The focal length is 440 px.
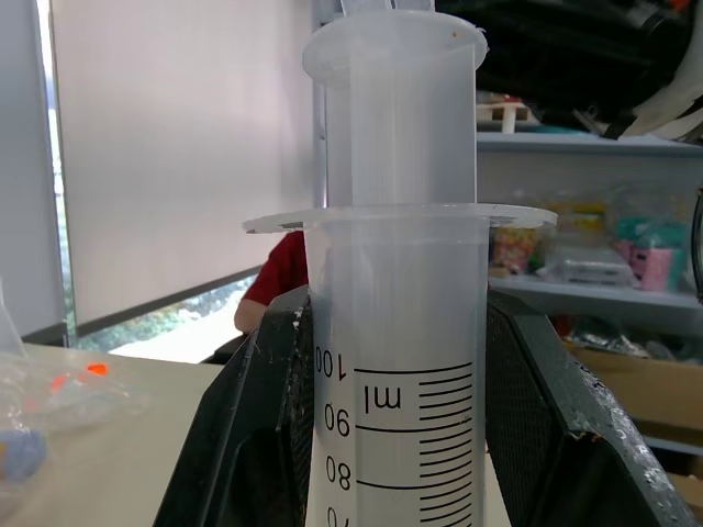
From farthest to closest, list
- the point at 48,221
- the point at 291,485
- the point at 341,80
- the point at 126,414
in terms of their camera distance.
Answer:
the point at 48,221, the point at 126,414, the point at 341,80, the point at 291,485

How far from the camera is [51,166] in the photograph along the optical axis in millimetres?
813

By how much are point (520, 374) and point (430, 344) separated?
0.02 m

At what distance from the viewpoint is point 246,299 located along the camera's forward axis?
3.335ft

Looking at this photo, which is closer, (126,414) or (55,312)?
(126,414)

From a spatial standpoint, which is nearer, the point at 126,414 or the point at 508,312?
the point at 508,312

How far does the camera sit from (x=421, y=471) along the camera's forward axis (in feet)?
0.27

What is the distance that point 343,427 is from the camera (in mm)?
85

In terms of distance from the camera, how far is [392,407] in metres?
0.08

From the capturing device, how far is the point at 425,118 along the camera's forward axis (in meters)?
0.09

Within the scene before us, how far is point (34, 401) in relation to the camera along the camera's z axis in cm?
38.2

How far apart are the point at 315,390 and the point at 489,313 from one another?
3.9 centimetres

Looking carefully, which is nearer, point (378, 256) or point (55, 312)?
point (378, 256)

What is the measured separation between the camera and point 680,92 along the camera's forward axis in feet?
0.53

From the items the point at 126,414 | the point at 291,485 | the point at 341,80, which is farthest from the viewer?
the point at 126,414

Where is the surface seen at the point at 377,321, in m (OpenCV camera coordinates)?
(0.005, 0.010, 0.081)

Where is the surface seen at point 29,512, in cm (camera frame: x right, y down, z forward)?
(-23.9, 18.2, 31.6)

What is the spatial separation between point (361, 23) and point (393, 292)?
0.05 metres

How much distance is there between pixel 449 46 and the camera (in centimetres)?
8.4

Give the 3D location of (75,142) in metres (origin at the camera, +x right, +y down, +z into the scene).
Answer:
(-0.550, -0.249, 0.847)

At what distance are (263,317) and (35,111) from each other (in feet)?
3.09

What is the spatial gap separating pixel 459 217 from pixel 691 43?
5.36 inches
